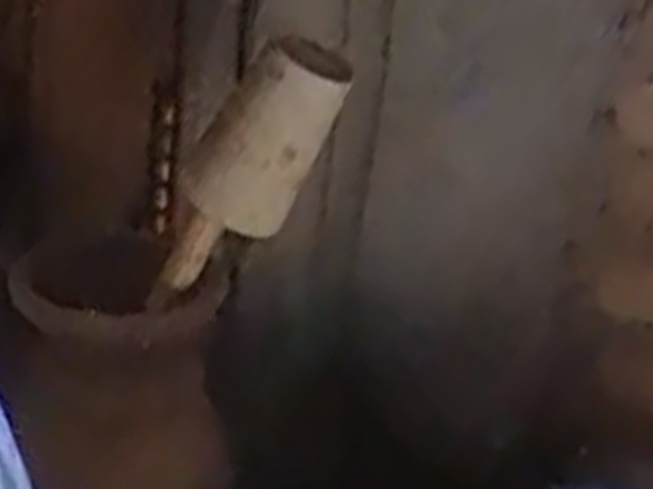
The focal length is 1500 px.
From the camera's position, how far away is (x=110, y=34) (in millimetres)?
1064

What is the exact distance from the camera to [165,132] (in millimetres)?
1061

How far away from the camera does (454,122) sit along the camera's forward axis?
3.421 feet

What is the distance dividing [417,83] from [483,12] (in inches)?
3.45

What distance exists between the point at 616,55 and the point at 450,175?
16.4 cm

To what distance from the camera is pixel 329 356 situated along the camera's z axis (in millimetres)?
1082

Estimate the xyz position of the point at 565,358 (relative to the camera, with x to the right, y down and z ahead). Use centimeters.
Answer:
(16.8, 8.1, 107.0)

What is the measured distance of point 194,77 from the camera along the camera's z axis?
103.7 centimetres

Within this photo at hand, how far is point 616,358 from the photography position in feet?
3.405

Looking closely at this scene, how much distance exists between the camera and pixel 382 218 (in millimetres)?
1108

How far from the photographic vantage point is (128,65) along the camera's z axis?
1.064 meters

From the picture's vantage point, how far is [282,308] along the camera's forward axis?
110.5cm

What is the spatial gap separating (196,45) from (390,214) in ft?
0.625

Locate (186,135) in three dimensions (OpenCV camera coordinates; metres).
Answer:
(-0.098, -0.076, 1.047)

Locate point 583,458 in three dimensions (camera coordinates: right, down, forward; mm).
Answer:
(181, 152, 1070)
